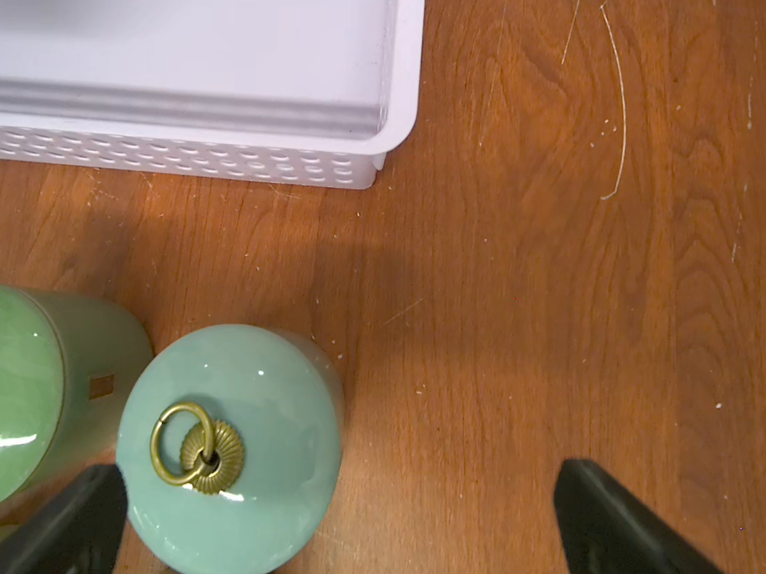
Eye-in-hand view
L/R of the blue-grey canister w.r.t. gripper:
left
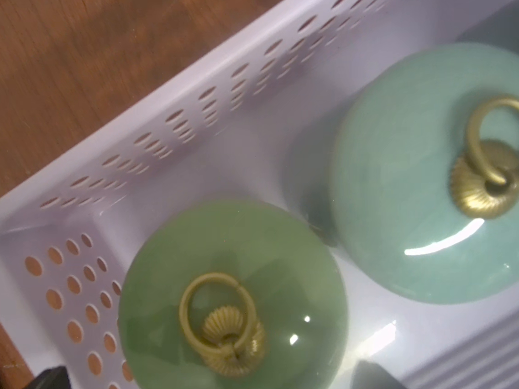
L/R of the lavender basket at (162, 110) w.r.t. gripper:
left
